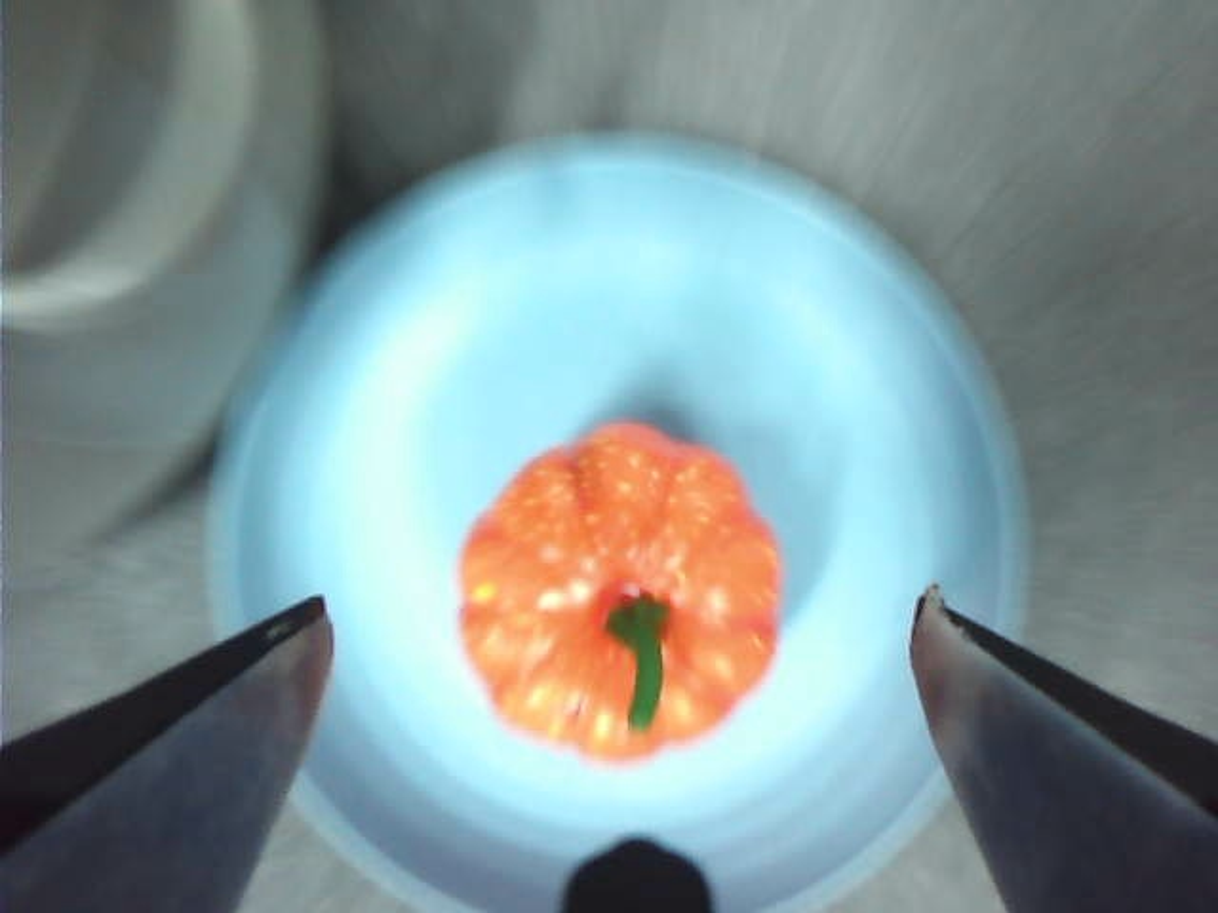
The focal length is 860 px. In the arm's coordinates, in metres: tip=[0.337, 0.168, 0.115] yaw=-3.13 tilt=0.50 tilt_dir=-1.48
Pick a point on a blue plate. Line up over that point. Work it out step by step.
Blue plate: at (573, 307)
Going straight down, the gripper lands at: (631, 605)
Gap right in the picture ≈ -0.018 m
Gap up in the picture ≈ 0.079 m
Picture right, in the arm's axes = (cos(yaw), sin(yaw)) = (cos(-3.13), sin(-3.13)) = (-1.000, -0.012)
Picture up, in the arm's axes = (-sin(yaw), cos(yaw)) = (0.012, -1.000)
Move = gap right × picture right + gap up × picture up = -0.018 × (-1.000, -0.012) + 0.079 × (0.012, -1.000) = (0.019, -0.079) m
New position = tip + move = (0.337, 0.168) + (0.019, -0.079) = (0.356, 0.089) m
Length of the move = √(0.019² + (-0.079)²) = 0.081 m
Lined up already (within 0.02 m)? 0.081 ≥ 0.02, so no
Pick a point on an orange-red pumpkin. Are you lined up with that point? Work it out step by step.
Orange-red pumpkin: at (623, 592)
Going straight down, the gripper lands at: (631, 605)
Gap right in the picture ≈ -0.002 m
Gap up in the picture ≈ 0.002 m
Picture right, in the arm's axes = (cos(yaw), sin(yaw)) = (cos(-3.13), sin(-3.13)) = (-1.000, -0.012)
Picture up, in the arm's axes = (-sin(yaw), cos(yaw)) = (0.012, -1.000)
Move = gap right × picture right + gap up × picture up = -0.002 × (-1.000, -0.012) + 0.002 × (0.012, -1.000) = (0.002, -0.002) m
New position = tip + move = (0.337, 0.168) + (0.002, -0.002) = (0.339, 0.166) m
Length of the move = √(0.002² + (-0.002)²) = 0.003 m
Lined up (within 0.02 m)? 0.003 < 0.02, so yes
